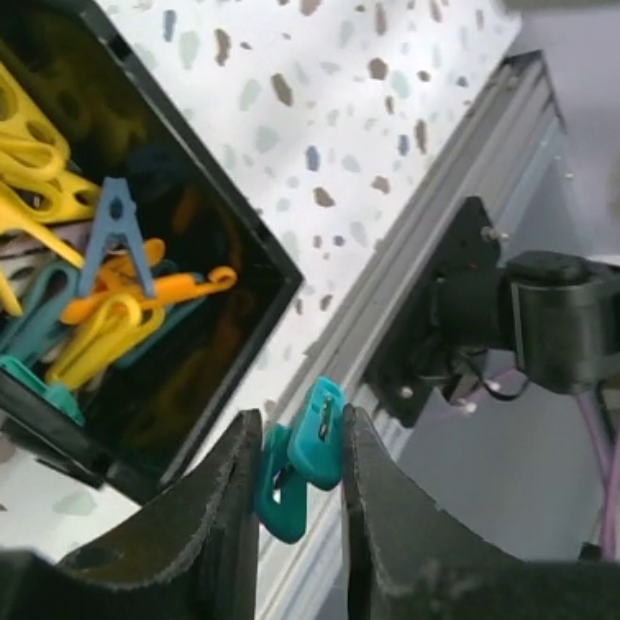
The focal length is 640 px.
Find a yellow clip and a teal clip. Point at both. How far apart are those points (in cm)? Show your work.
Yellow clip: pixel (118, 325), depth ≈ 26.4 cm
Teal clip: pixel (300, 453), depth ≈ 13.0 cm
Difference in the image plane ≈ 8.7 cm
Depth difference = 26.4 - 13.0 = 13.4 cm
Total distance = sqrt(difference in the image plane^2 + depth difference^2) = sqrt(8.7^2 + 13.4^2) = 16.0 cm
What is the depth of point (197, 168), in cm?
24.7
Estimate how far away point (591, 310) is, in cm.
40.1
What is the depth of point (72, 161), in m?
0.280
